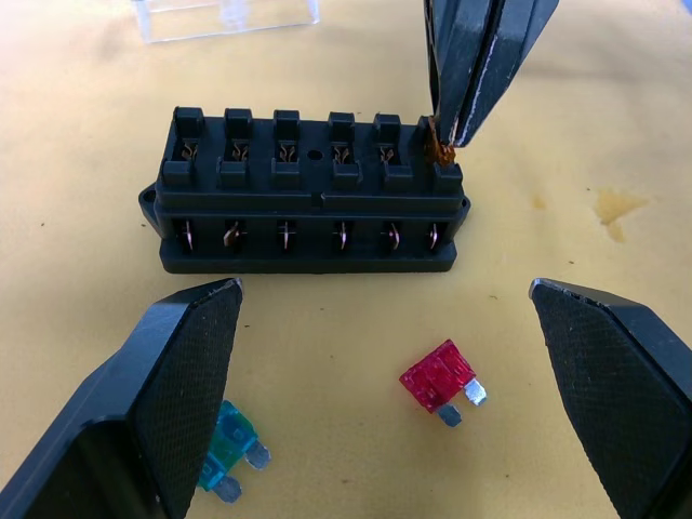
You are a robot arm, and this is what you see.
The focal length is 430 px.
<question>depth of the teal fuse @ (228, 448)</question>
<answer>around 0.108 meters</answer>
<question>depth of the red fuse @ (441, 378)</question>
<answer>around 0.121 meters</answer>
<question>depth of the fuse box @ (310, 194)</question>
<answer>around 0.129 meters</answer>
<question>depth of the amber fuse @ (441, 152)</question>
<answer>around 0.131 meters</answer>
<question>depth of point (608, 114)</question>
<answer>around 0.198 meters</answer>
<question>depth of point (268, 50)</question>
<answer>around 0.222 meters</answer>
